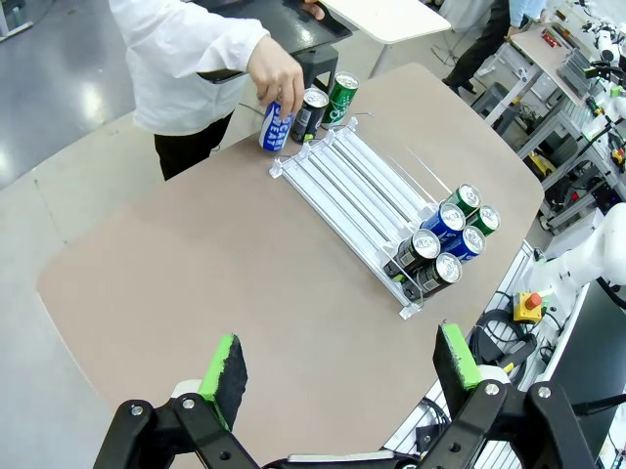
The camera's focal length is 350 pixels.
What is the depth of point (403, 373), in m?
0.576
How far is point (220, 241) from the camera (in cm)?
58.6
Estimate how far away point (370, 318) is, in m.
0.605
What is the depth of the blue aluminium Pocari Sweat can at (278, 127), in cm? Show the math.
Physical size ≈ 4.7 cm
Edge pixels: (264, 123), (288, 131)
Size in pixels = √((288 − 264)² + (131 − 123)²) = 25 px
Distance = focal length × physical size ÷ size in pixels = 350 × 4.7 ÷ 25 = 65.8 cm
